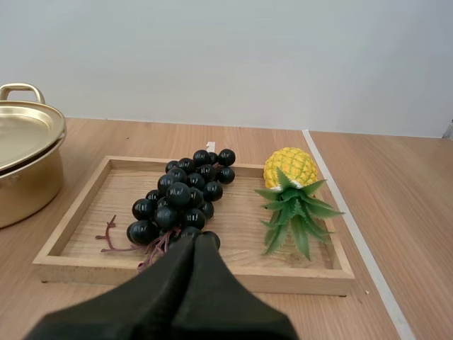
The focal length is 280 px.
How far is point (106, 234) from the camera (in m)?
0.263
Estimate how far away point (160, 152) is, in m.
0.404
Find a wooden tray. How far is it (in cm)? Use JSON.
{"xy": [69, 258], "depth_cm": 22.3}
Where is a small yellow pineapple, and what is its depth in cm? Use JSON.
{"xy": [294, 162], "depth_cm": 28.4}
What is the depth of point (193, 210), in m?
0.240
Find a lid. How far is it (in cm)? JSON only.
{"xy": [32, 127], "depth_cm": 30.2}
